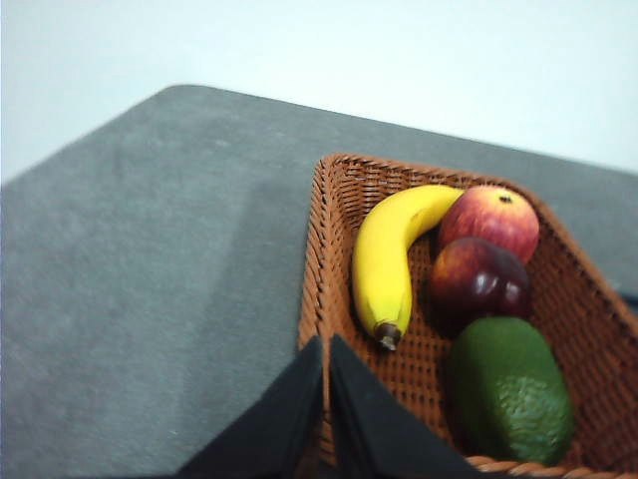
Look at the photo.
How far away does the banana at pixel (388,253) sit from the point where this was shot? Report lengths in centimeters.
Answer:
Around 29.3 cm
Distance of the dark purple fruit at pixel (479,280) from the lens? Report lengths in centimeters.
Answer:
Around 27.2 cm
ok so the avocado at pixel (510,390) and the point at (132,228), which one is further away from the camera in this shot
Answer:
The point at (132,228)
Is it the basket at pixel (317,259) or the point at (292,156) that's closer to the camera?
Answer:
The basket at pixel (317,259)
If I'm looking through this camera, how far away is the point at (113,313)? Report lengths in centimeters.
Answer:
Around 27.2 cm
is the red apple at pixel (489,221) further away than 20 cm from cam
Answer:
Yes
